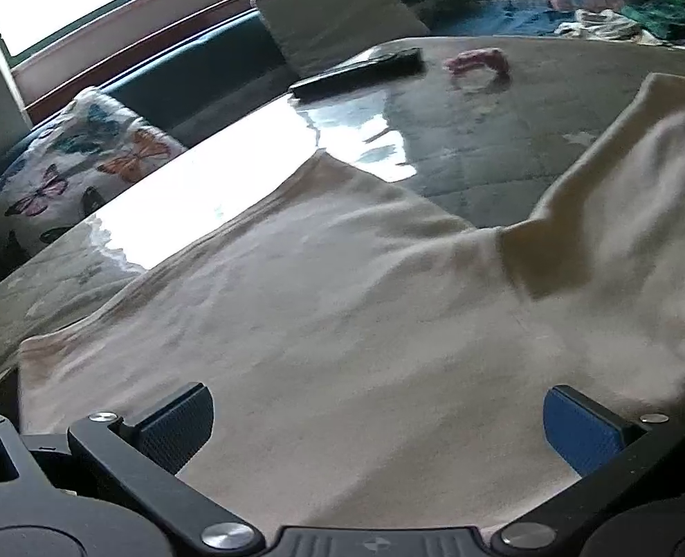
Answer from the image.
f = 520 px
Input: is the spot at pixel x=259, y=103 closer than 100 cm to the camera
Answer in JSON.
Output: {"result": false}
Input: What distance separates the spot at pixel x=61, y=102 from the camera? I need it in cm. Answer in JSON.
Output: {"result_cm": 182.9}
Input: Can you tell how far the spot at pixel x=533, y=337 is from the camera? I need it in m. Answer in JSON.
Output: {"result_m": 0.184}
